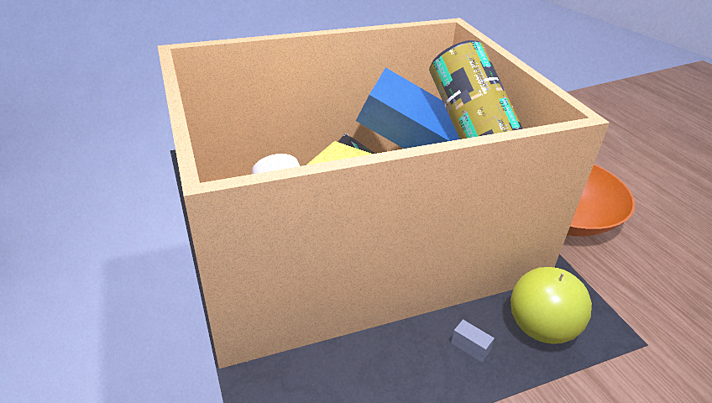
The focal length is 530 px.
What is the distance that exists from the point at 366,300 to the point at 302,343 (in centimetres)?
8.2

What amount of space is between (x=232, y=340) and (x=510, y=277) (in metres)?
0.322

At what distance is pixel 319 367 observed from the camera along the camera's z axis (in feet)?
1.768

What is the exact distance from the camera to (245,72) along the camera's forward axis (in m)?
0.659

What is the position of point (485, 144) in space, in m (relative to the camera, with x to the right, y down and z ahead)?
(0.116, -0.051, 0.473)

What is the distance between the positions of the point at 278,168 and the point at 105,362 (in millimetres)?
1121

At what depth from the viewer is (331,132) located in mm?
756

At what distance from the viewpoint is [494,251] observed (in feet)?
1.886

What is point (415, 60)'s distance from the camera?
73.3cm

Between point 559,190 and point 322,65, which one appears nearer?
point 559,190

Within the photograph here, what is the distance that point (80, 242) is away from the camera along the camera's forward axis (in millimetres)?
1775

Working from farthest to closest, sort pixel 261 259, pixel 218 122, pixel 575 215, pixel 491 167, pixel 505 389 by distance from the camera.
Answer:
pixel 575 215 > pixel 218 122 > pixel 505 389 > pixel 491 167 > pixel 261 259

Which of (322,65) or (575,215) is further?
(575,215)

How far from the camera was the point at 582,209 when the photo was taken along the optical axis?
2.479 ft

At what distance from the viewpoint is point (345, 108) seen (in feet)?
2.430

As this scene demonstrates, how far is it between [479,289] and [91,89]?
8.470 feet

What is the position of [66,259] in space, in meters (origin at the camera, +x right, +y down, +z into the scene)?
(-0.937, 0.186, 1.711)
